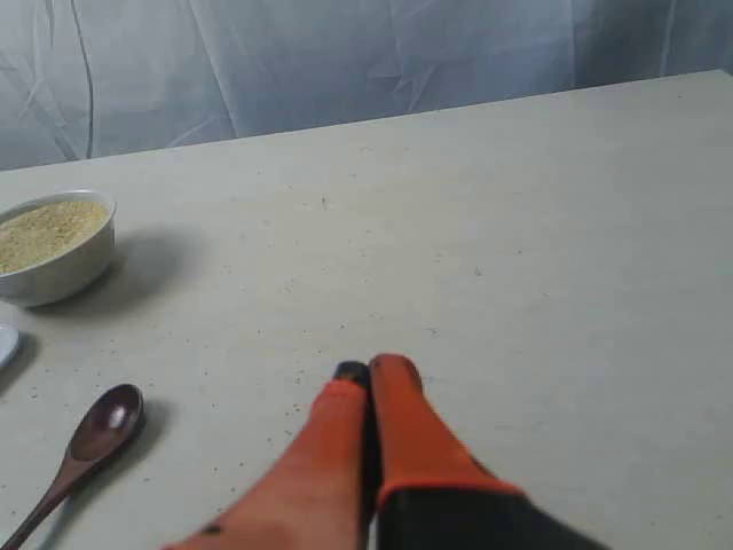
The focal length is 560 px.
Alignment to the spoon at (86, 442), two components please: lateral and vertical. Answer in a sentence. Go 0.160 meters to the left and 0.144 meters down.
Give the depth of the spoon at (86, 442) relative to the camera. Tell me briefly. Looks like 0.328 meters.
After going 0.8 meters forward, am I still short of the bowl at (58, 246)? True or false? false
do i go right to grab the bowl at (58, 246)? True or false? false
